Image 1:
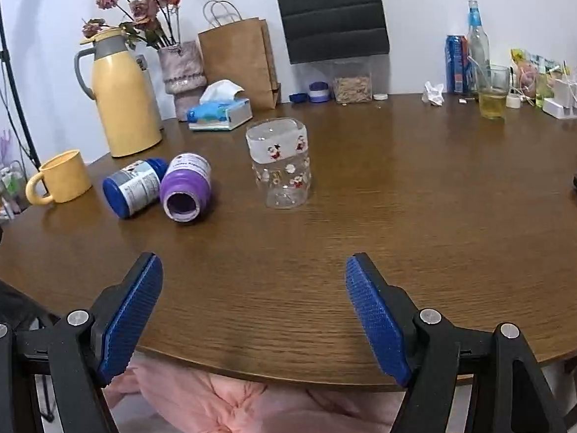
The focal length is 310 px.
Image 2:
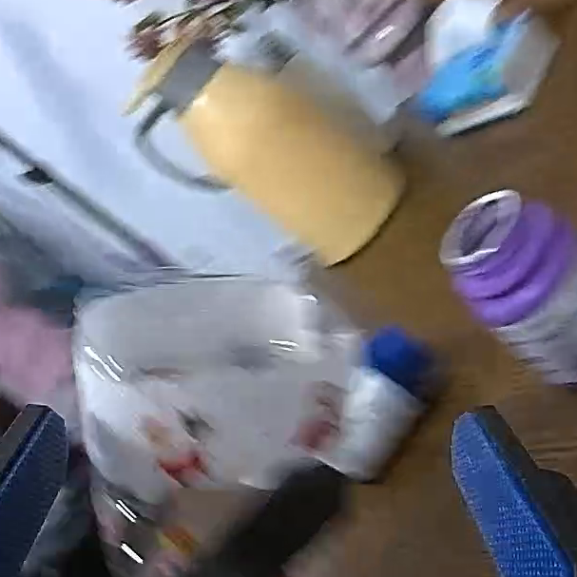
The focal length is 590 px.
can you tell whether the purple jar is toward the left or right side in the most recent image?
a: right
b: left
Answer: a
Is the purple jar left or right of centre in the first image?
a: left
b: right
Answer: a
